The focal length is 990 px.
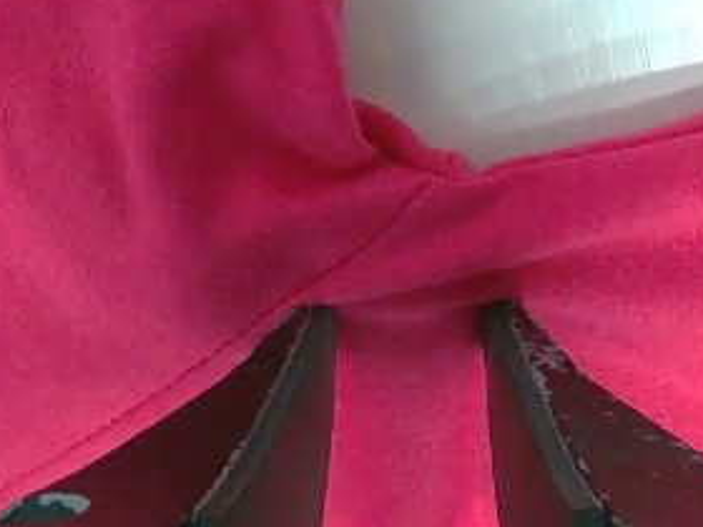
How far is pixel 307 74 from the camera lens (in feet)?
0.436

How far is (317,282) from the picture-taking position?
144mm

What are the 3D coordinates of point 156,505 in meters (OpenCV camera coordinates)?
(-0.015, 0.018, 0.075)

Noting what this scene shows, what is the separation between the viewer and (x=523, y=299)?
141 mm

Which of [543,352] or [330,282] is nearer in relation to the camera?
[543,352]

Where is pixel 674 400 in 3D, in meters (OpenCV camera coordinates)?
(0.048, 0.021, 0.144)

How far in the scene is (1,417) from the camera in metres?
0.160

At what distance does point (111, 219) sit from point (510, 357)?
0.063 meters

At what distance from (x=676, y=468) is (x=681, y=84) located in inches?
2.57

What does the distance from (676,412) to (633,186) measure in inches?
1.47

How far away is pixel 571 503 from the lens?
0.073 meters

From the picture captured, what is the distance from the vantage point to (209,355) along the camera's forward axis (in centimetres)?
15.1

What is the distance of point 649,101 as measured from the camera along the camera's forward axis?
0.130 metres

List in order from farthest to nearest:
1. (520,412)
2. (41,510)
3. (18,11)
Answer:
(18,11)
(520,412)
(41,510)

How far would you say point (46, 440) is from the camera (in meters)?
0.161

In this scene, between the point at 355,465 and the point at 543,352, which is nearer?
the point at 543,352

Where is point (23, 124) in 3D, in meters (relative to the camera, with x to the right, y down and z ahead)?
(-0.047, -0.020, 0.140)

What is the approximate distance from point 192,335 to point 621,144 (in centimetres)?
6.9

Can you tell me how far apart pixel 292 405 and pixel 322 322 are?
0.097 ft

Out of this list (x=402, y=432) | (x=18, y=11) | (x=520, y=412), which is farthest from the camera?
(x=402, y=432)

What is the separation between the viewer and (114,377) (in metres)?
0.154

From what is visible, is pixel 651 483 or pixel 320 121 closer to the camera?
pixel 651 483

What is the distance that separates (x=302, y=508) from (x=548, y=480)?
0.103 ft
